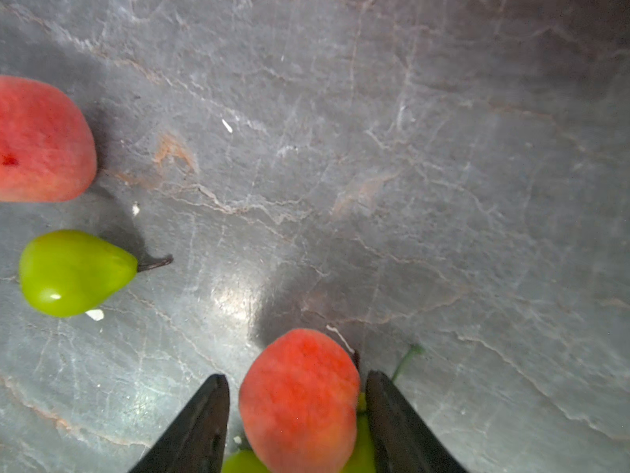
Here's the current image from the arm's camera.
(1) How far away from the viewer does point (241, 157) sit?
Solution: ~4.0 in
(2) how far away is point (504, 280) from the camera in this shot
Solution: ~4.0 in
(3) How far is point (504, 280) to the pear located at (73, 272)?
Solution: ~6.2 in
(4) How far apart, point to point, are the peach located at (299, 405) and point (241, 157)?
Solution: ~3.3 in
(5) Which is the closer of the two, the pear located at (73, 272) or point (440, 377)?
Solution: The pear located at (73, 272)
